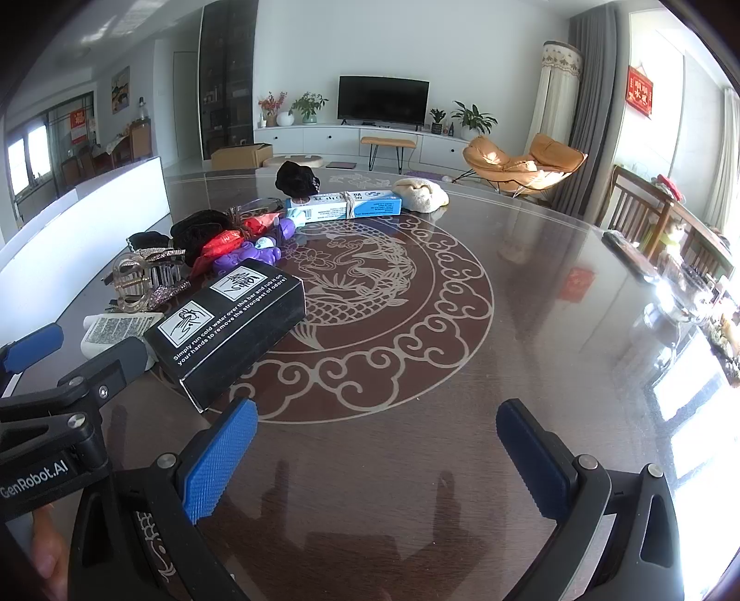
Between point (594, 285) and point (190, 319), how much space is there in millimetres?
411

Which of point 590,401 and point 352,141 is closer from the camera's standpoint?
point 590,401

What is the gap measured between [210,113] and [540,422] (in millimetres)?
3869

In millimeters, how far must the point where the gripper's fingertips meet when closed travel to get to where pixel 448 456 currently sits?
52

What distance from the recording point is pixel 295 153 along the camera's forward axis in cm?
253.1

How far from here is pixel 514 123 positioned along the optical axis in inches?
80.30

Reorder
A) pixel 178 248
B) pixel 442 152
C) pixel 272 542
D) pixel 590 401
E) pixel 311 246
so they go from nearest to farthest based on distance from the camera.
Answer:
pixel 272 542
pixel 590 401
pixel 178 248
pixel 311 246
pixel 442 152

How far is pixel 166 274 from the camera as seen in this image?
0.633 ft

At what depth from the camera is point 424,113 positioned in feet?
7.18

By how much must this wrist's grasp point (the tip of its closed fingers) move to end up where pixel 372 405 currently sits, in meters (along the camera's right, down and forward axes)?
(-0.002, 0.013, 0.025)

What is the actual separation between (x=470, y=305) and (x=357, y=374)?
0.11 meters

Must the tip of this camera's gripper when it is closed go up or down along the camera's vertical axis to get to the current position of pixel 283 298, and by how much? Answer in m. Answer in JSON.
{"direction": "up", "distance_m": 0.048}

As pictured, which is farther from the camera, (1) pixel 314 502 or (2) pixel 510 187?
(2) pixel 510 187

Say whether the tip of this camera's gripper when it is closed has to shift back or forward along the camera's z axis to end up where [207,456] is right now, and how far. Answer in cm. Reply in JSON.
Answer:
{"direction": "back", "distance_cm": 6.5}

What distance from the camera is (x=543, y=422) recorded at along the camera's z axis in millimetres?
148

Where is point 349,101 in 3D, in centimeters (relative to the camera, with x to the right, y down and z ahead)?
(-24.8, -214.5, 220.8)

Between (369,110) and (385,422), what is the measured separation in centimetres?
297.4

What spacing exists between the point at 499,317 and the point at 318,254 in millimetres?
174

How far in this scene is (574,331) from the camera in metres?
0.21

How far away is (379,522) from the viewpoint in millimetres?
106

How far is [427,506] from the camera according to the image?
11.3 cm

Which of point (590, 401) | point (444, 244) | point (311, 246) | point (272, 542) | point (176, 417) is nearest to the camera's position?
point (272, 542)

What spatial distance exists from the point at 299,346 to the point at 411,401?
8.0 cm

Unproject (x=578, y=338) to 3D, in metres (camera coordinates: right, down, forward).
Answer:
(0.182, 0.018, 0.207)

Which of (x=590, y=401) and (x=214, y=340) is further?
(x=590, y=401)

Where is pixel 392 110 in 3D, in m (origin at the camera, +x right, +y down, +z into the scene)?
(0.174, -2.011, 2.218)

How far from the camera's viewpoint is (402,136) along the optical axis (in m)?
2.27
